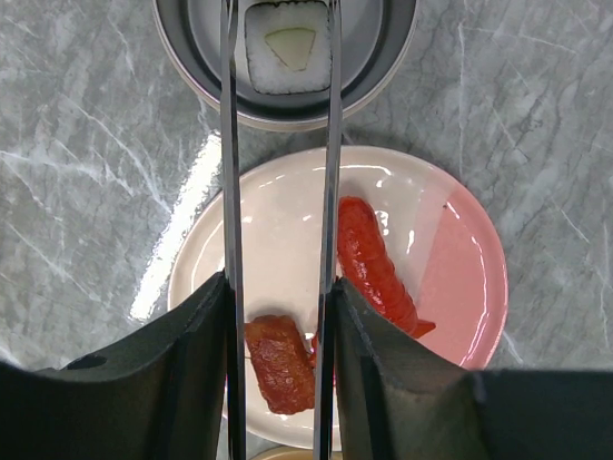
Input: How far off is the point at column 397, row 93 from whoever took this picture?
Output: Around 0.243 meters.
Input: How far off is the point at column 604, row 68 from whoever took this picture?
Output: Around 0.245 meters.
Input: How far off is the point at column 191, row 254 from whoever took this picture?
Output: Around 0.254 meters.
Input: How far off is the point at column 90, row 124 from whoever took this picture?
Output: Around 0.239 meters.
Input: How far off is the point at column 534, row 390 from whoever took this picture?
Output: Around 0.033 meters.
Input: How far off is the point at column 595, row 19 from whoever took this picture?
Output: Around 0.237 meters.
